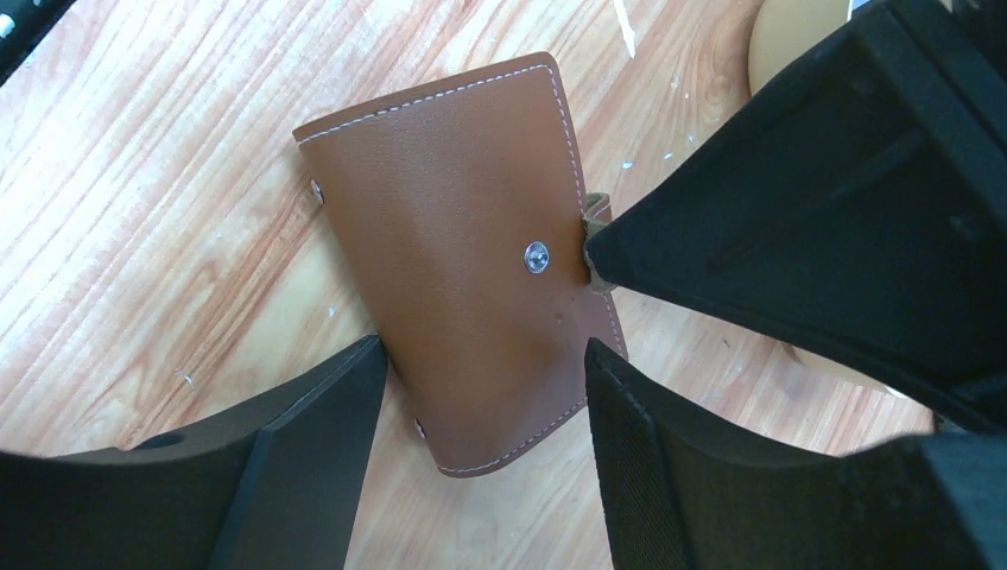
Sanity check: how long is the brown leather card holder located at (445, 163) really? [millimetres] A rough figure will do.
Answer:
107
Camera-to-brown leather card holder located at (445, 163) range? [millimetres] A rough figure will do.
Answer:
133
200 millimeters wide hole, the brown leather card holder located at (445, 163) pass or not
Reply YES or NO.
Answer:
YES.
